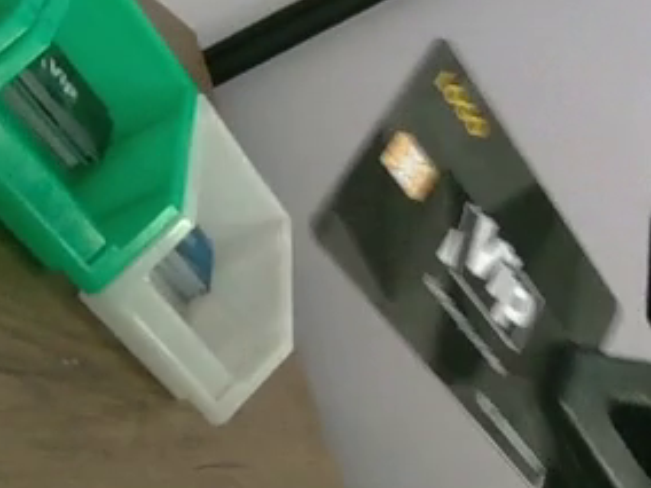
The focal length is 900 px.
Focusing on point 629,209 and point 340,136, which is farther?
point 340,136

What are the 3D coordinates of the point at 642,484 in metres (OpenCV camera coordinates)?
(0.073, 0.055, 0.197)

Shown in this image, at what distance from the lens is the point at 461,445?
2.581 ft

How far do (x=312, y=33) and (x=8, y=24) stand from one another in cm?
53.2

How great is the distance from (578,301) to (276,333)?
15.27 inches

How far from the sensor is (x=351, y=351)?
2.774ft

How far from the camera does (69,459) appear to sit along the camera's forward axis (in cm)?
45.3

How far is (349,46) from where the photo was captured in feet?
3.050

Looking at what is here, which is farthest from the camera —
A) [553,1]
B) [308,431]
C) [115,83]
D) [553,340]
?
[553,1]

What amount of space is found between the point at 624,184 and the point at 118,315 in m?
0.488

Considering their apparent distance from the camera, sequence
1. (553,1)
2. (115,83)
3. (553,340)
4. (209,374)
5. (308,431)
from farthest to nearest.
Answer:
(553,1) > (308,431) > (115,83) > (209,374) > (553,340)

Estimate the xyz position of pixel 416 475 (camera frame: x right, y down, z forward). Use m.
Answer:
(0.082, 0.209, 0.794)

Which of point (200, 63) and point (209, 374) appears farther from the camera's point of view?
point (200, 63)

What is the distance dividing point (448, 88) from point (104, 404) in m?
0.374

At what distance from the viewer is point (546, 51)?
2.791ft

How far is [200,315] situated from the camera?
0.630 meters

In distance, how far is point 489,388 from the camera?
18.3 cm

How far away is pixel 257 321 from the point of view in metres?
0.595

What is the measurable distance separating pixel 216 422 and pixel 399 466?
0.978 feet

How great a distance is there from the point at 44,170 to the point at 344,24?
1.760 feet

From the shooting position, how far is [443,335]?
17.5cm

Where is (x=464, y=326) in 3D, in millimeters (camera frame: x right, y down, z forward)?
(28, 17, 178)

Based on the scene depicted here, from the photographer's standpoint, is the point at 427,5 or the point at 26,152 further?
the point at 427,5
